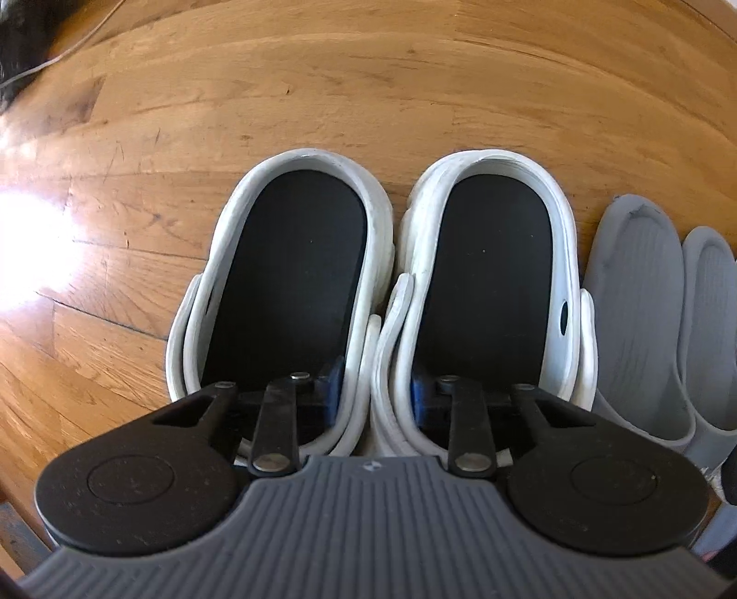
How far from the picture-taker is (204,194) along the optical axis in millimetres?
242

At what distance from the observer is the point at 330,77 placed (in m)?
0.234

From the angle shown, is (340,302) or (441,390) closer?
(441,390)

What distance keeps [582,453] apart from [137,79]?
47.2 centimetres

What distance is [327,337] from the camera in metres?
0.145

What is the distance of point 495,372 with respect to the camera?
0.141 m

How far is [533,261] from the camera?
5.67 inches

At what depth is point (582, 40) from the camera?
0.213 m

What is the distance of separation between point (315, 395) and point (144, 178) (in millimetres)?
280

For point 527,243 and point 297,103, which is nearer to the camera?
point 527,243

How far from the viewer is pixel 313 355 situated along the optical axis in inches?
5.66

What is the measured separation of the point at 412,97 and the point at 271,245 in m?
0.164

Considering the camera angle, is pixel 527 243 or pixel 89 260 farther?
pixel 89 260

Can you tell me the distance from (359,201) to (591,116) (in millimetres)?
218

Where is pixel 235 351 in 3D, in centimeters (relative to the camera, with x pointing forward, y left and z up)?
(14.1, 6.1, -2.3)

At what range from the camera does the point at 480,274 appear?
0.145m

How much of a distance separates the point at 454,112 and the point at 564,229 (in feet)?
0.450

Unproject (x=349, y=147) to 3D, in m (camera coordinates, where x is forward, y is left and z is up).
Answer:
(0.229, 0.017, 0.108)

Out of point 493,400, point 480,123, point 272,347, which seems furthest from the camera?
point 480,123

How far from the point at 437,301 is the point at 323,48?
245mm

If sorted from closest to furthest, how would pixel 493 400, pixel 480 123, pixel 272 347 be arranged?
pixel 493 400, pixel 272 347, pixel 480 123

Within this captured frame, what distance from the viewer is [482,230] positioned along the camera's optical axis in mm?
147

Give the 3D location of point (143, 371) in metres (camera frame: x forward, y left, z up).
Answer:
(0.245, 0.199, -0.063)
